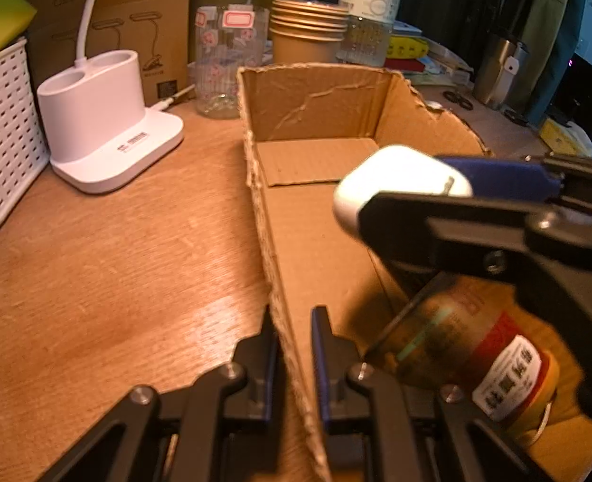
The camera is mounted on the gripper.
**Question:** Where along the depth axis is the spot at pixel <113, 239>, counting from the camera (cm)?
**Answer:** 14.6 cm

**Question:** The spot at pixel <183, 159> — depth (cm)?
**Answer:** 19.9 cm

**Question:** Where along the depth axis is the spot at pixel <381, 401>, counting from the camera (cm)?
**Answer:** 6.5 cm

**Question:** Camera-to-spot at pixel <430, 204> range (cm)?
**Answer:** 6.3 cm

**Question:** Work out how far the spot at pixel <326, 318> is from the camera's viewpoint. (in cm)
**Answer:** 11.0 cm

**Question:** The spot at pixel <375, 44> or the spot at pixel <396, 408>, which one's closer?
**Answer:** the spot at pixel <396, 408>

